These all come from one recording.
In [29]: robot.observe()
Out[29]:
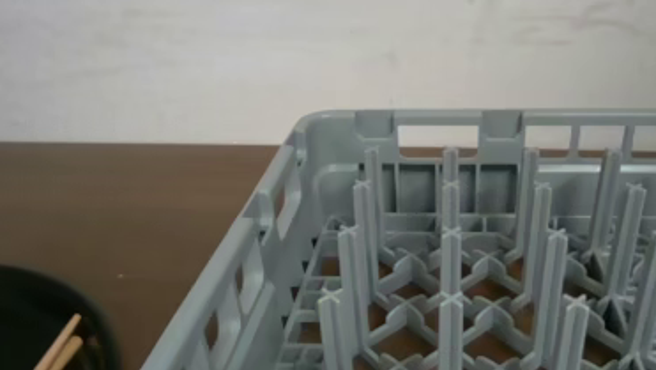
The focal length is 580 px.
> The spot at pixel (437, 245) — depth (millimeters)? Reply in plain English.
It's 419 mm away.
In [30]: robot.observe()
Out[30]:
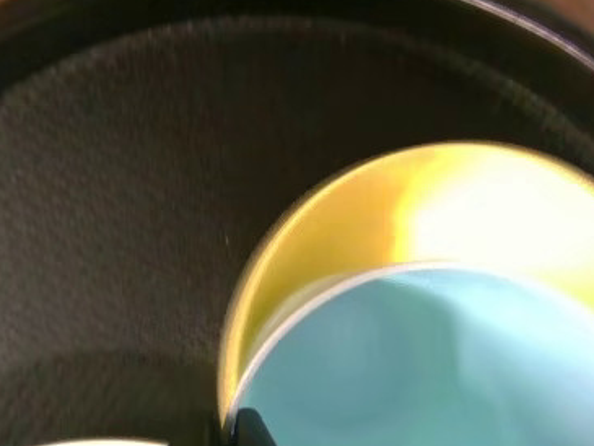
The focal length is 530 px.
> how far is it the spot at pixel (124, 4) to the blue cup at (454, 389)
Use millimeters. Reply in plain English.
Around 149 mm, point to point.
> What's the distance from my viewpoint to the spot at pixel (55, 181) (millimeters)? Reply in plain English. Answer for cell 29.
That's 626 mm.
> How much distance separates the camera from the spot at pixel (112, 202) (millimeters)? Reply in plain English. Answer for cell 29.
Estimated at 569 mm.
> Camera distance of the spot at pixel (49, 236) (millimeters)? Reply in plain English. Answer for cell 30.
166 mm from the camera.
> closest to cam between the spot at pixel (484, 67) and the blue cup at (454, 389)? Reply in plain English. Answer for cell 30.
the blue cup at (454, 389)
